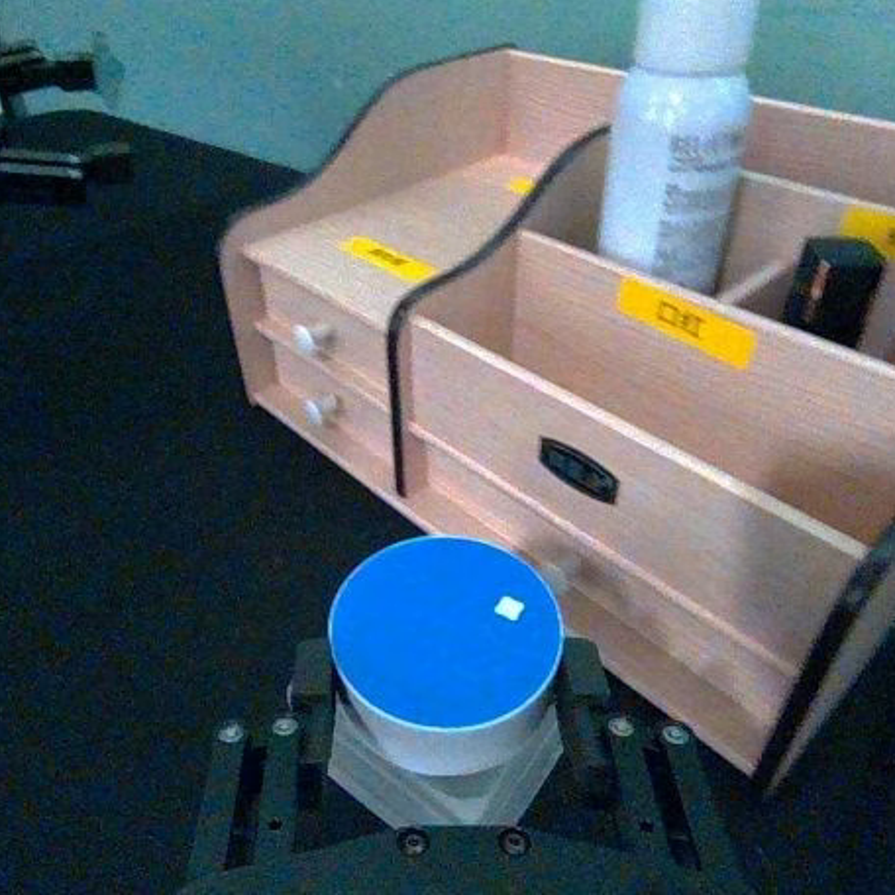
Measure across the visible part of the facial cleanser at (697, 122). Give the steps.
Real size ~ 4.0 cm
Endpoints: (619, 106), (744, 132)
Apparent size = sqrt((744 - 619)**2 + (132 - 106)**2) = 128 px
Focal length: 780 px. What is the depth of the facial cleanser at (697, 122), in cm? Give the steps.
Distance = focal length * real size / apparent size = 780 * 4.0 / 128 = 24.4 cm
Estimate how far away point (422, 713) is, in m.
0.142
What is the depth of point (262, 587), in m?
0.296
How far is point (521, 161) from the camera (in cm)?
41.7
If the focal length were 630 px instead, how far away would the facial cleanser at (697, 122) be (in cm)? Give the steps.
Distance = focal length * real size / apparent size = 630 * 4.0 / 128 = 19.7 cm
